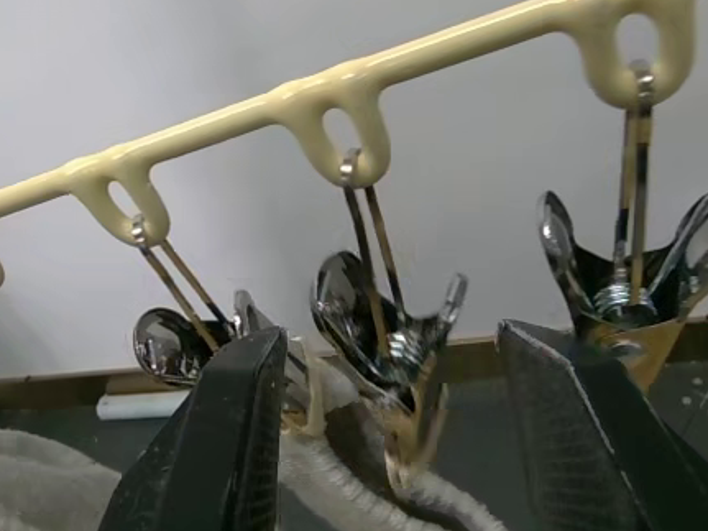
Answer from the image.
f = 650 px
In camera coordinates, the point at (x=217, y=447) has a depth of 3 inches.
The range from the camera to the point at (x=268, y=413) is 3 inches.
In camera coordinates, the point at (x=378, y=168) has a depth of 5 inches.
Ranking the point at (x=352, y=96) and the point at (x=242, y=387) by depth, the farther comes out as the point at (x=352, y=96).
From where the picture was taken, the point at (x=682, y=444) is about 3 inches away.
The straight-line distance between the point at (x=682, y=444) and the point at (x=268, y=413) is 2 inches.
